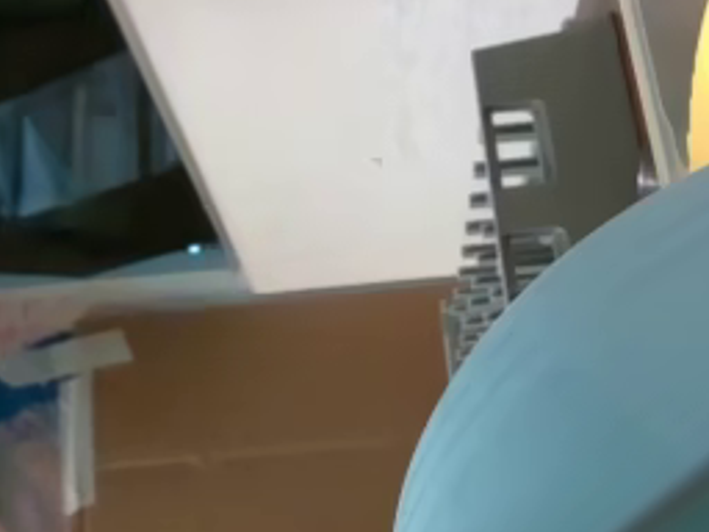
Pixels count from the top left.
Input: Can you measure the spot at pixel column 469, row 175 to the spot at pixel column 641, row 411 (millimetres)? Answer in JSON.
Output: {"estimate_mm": 941}
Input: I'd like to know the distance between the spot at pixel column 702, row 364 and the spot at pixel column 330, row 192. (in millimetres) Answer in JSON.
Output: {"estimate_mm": 956}
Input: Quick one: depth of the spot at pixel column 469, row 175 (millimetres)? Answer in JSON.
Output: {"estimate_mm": 999}
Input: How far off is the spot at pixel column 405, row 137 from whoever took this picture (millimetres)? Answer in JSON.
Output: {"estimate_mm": 919}
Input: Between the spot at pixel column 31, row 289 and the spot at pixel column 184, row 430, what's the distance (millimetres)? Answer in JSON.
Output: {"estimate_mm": 313}
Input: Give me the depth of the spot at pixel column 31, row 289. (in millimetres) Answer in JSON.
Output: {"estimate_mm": 1308}
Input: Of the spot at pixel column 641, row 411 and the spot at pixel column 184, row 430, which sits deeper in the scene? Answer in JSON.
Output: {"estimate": "spot at pixel column 184, row 430"}
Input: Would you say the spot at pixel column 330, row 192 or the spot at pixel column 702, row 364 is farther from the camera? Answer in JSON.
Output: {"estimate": "spot at pixel column 330, row 192"}
